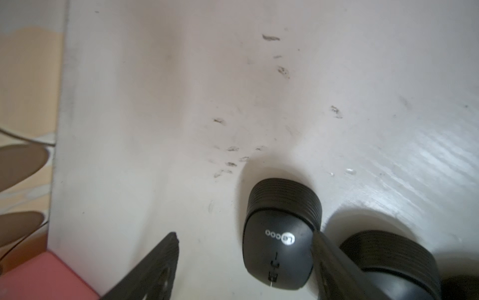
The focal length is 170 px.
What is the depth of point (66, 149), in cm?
21.2
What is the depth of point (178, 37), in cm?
13.7
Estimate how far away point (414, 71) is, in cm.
9.9
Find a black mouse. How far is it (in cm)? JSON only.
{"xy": [283, 213], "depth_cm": 11.2}
